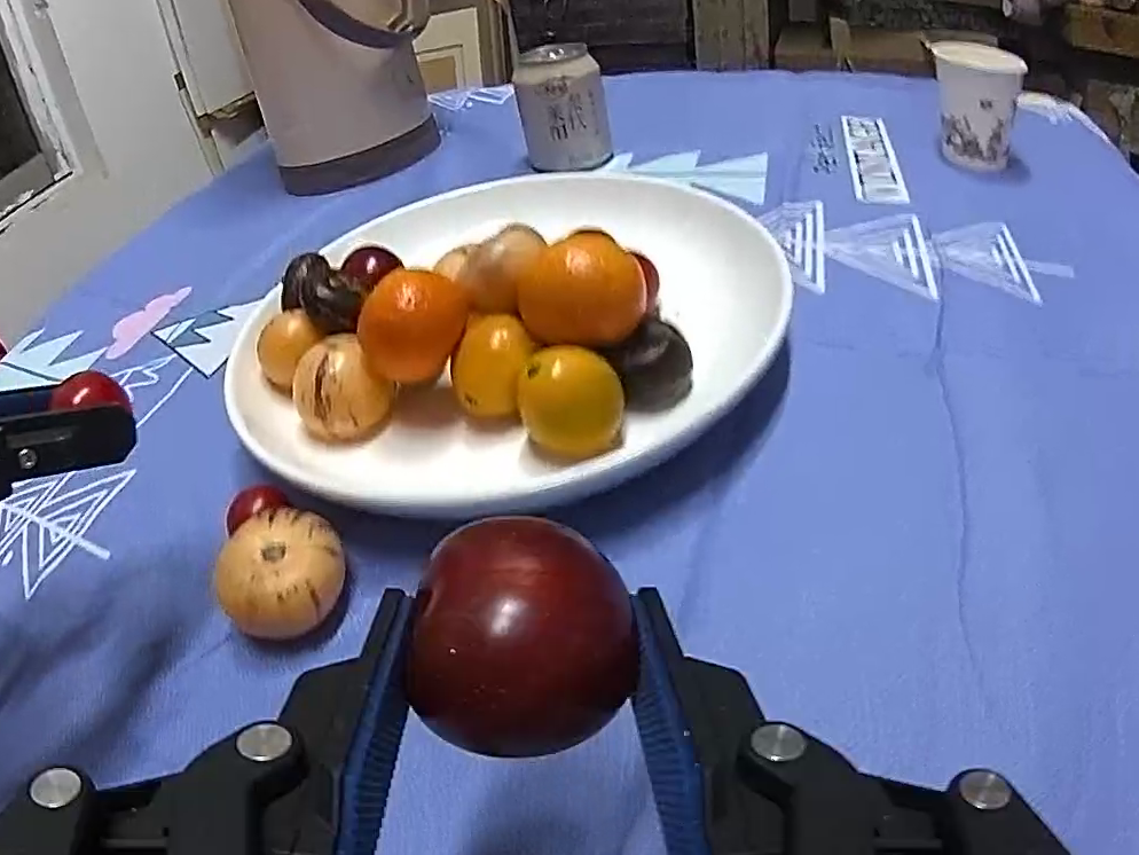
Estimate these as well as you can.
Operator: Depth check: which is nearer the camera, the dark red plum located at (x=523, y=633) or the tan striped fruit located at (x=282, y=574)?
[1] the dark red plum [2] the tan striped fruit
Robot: 1
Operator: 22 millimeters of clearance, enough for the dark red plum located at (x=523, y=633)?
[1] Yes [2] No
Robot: 2
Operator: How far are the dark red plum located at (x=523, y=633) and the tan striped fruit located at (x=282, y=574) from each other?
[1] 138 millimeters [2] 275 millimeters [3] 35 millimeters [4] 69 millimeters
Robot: 1
